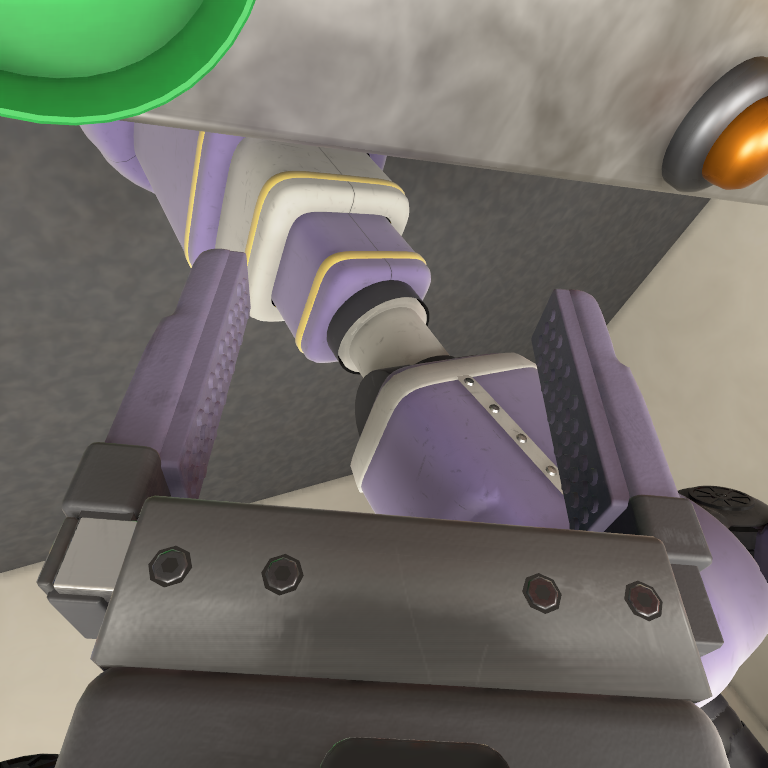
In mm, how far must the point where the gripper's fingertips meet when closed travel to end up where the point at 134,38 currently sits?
189

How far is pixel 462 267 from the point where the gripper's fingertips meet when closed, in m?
1.88

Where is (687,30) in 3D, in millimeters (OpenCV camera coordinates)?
(214, -249, 386)

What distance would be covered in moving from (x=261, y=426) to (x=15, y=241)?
42.78 inches

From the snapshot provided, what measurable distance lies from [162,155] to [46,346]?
31.09 inches

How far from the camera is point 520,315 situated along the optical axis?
2.43 metres

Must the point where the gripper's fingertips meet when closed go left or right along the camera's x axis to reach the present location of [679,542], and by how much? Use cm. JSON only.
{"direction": "right", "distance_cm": 4.2}

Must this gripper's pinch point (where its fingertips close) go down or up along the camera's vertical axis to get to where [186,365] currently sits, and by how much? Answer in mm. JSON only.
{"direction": "down", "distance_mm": 17}

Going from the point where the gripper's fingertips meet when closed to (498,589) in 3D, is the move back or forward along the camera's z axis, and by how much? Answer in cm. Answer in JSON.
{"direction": "back", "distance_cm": 6.2}

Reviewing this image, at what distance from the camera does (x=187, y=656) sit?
2.28 inches

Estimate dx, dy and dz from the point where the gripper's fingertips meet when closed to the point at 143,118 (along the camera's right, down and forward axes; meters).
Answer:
(-0.115, -0.103, 0.125)

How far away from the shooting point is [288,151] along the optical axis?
65.0 centimetres

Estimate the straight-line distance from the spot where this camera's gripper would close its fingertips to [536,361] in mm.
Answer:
36

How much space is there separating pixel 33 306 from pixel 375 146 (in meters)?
1.21

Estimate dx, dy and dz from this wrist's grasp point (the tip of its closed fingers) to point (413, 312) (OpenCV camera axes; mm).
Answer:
(30, -59, 483)

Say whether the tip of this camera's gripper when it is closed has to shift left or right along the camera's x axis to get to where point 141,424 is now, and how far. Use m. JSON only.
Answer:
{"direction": "left", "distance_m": 0.042}

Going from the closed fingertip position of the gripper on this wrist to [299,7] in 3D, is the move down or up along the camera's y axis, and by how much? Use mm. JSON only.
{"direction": "up", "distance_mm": 152}

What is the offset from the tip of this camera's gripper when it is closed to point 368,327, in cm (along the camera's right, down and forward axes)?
(-2.0, -4.1, 46.2)

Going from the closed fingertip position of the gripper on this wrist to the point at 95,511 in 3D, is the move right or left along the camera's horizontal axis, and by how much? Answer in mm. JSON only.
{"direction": "left", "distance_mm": 43}

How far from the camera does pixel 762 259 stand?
238.2cm
